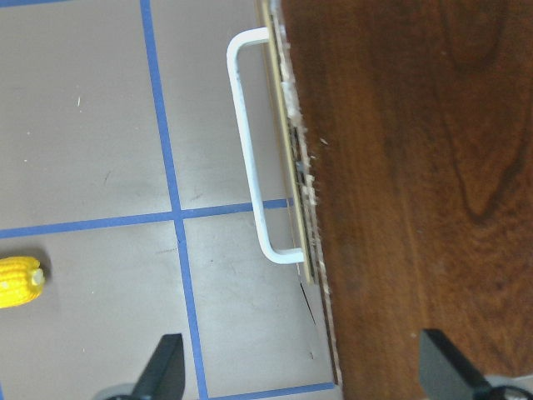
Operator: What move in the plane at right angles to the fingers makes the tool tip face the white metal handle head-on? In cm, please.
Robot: Left by 2.5 cm, up by 16.7 cm.
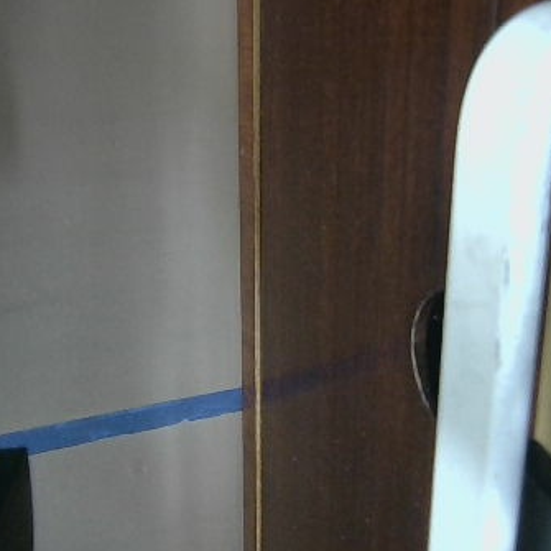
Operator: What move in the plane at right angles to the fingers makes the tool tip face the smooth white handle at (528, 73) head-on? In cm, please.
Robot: Right by 3.4 cm, up by 7.9 cm.
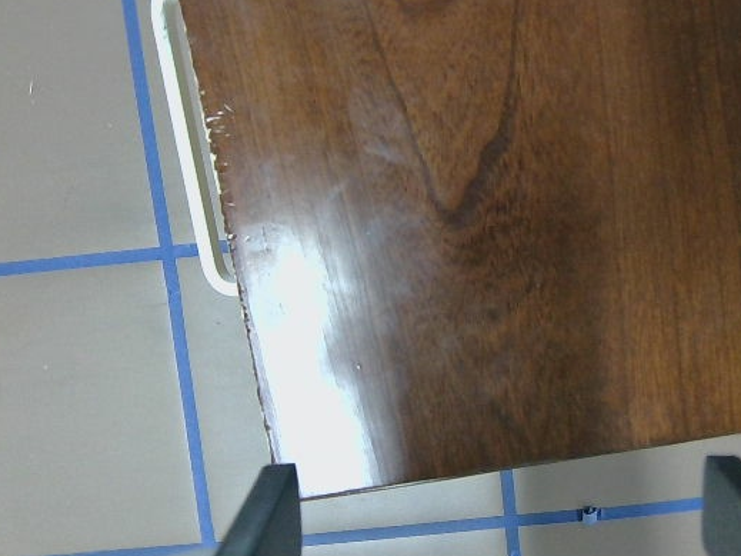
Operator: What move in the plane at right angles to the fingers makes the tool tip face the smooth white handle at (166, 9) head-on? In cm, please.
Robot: Left by 17.1 cm, up by 16.0 cm.
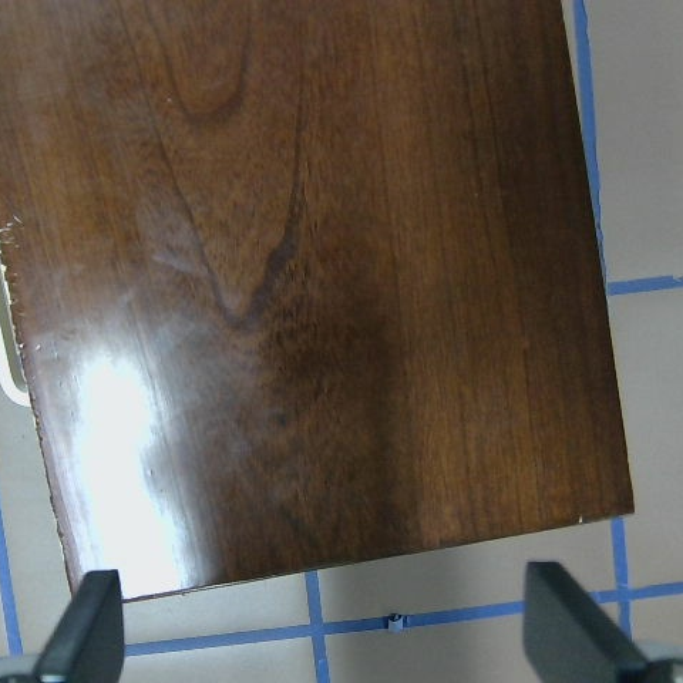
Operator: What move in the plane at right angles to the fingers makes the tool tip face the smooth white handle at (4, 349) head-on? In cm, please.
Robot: Left by 16.6 cm, up by 2.9 cm.
